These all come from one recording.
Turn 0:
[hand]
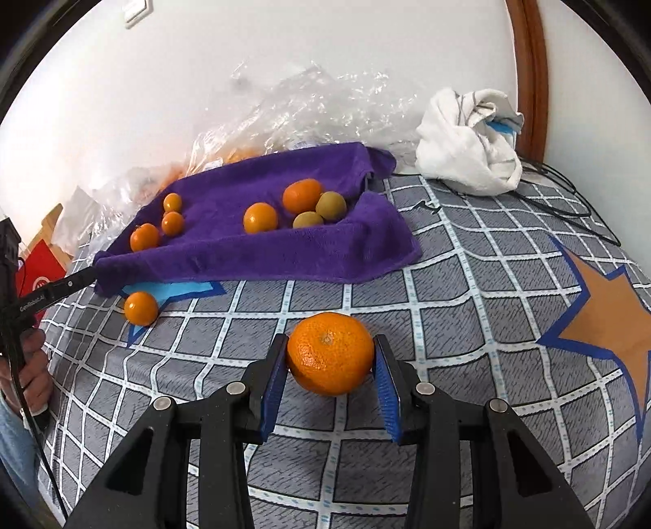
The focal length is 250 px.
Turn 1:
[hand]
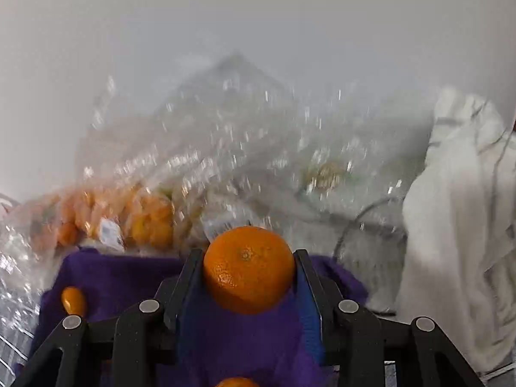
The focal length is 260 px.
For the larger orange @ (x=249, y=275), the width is 4 centimeters.
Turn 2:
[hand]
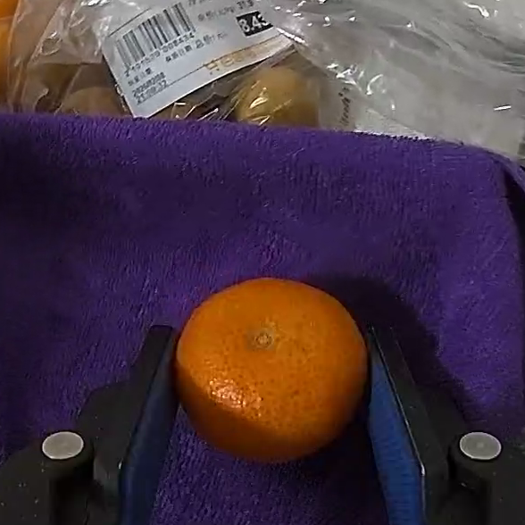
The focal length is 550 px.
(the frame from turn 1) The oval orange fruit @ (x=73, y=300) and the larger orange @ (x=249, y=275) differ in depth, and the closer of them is the larger orange.
